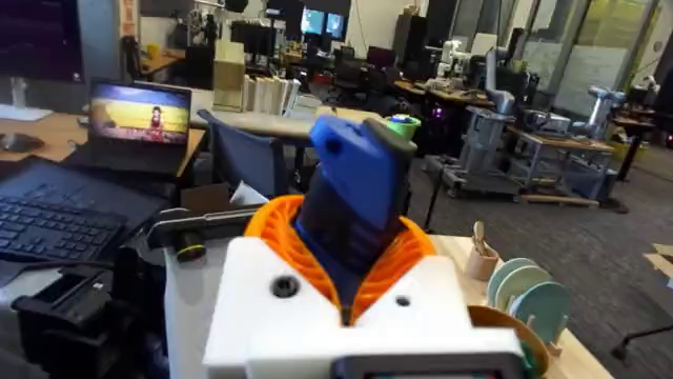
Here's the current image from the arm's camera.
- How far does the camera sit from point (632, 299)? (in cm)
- 268.2 cm from the camera.
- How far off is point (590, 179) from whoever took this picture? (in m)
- About 4.364 m.
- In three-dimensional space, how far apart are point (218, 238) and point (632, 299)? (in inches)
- It comes to 130.0 in.
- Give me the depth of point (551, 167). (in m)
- It's roughly 4.374 m from the lens.
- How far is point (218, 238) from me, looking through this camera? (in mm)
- Approximately 274 mm.
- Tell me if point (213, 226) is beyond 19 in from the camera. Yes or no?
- no
